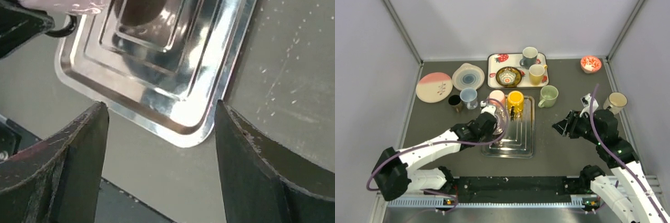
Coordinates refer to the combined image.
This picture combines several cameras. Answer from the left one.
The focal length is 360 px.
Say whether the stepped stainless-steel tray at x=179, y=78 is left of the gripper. No
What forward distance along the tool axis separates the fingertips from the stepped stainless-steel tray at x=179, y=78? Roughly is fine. Close to 0.16 metres.
